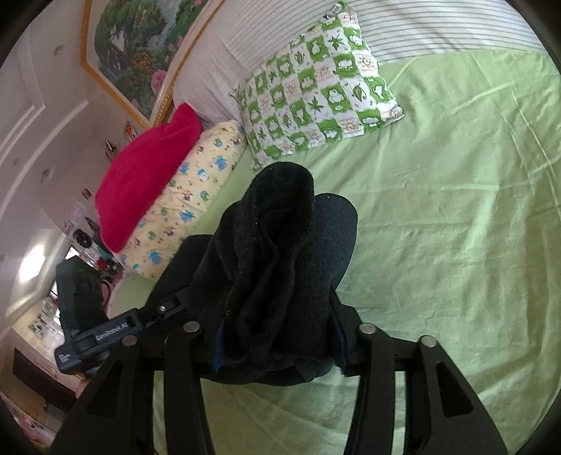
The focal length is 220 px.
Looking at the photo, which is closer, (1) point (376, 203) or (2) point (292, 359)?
(2) point (292, 359)

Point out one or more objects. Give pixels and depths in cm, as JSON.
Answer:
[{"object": "blanket", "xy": [147, 175], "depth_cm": 47.6}]

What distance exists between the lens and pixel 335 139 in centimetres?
32.5

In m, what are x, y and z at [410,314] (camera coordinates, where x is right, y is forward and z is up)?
(0.094, 0.124, -0.060)

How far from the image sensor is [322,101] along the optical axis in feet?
0.94

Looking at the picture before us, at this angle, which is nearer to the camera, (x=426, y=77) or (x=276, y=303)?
(x=276, y=303)

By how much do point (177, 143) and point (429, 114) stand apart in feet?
1.89

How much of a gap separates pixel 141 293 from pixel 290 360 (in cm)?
54.0

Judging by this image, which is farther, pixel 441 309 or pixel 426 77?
pixel 426 77

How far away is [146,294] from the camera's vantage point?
0.45 metres

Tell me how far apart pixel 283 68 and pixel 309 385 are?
0.45 m

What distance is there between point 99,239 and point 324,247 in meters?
3.01

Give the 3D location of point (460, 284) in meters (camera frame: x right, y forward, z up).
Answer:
(0.131, 0.110, -0.038)

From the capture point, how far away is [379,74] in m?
0.25

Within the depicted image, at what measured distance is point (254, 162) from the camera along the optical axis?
48.9 cm

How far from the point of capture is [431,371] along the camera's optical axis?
0.05 metres

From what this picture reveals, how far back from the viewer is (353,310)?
3.53 inches

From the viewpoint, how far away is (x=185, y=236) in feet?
1.63
